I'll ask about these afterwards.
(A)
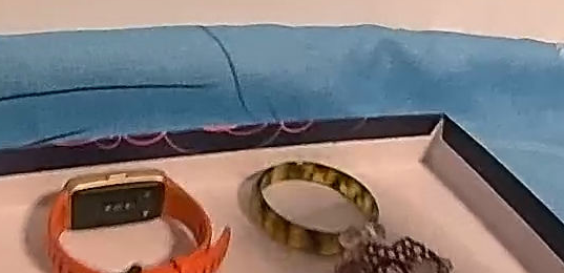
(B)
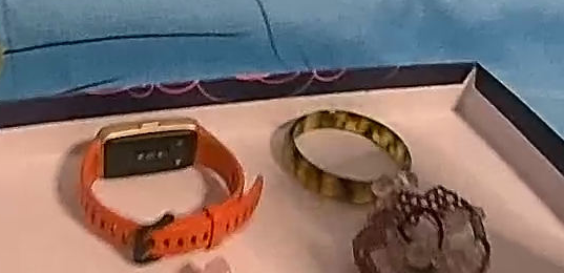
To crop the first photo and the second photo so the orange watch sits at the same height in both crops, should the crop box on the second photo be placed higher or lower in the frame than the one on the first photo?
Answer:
higher
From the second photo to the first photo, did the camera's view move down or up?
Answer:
up
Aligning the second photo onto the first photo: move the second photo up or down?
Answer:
down
